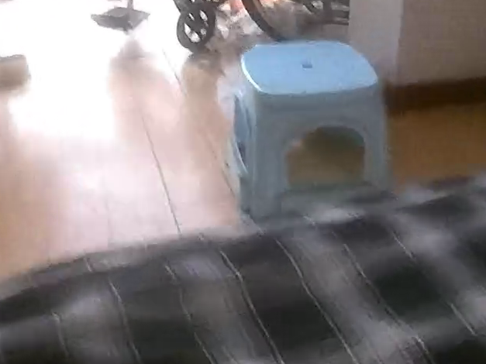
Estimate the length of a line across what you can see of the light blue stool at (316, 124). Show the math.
Physical size ≈ 29.4 cm
Edges: (230, 135), (384, 117)
Size in pixels = √((384 - 230)² + (135 - 117)²) = 155 px
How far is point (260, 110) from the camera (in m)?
0.95
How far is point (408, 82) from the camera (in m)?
1.32
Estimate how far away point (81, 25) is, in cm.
200.3
